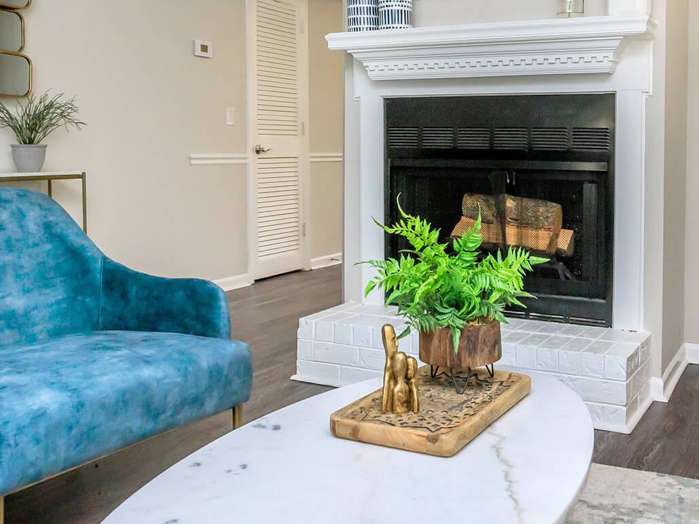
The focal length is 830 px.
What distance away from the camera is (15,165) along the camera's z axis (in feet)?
13.7

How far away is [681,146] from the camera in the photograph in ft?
11.2

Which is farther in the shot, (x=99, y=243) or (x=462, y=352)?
(x=99, y=243)

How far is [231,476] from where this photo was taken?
1.38 meters

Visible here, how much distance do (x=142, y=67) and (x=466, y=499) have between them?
410cm

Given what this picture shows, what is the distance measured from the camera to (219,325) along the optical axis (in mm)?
2417

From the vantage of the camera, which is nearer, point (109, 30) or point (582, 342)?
point (582, 342)

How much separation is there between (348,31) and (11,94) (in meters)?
1.72

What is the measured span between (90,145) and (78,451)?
9.48 feet

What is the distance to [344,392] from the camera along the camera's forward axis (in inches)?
72.4

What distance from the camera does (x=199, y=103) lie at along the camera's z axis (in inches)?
207

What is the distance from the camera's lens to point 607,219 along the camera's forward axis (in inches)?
125

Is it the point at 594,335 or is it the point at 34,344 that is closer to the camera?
the point at 34,344

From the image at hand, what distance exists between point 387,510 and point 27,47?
3663mm

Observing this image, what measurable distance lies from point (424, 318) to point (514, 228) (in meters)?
1.82

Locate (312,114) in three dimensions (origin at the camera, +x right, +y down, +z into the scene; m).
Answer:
(-0.27, -1.14, 6.37)

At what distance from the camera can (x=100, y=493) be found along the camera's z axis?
242 cm

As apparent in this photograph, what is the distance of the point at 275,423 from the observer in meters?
1.64

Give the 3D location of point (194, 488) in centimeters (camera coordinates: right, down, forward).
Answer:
(-23, 35, 134)

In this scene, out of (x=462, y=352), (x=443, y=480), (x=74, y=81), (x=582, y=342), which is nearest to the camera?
(x=443, y=480)

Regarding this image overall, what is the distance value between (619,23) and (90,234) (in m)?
3.03

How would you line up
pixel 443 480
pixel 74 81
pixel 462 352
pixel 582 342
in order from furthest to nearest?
pixel 74 81, pixel 582 342, pixel 462 352, pixel 443 480

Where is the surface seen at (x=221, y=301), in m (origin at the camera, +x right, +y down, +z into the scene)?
(-0.35, 0.11, 2.41)
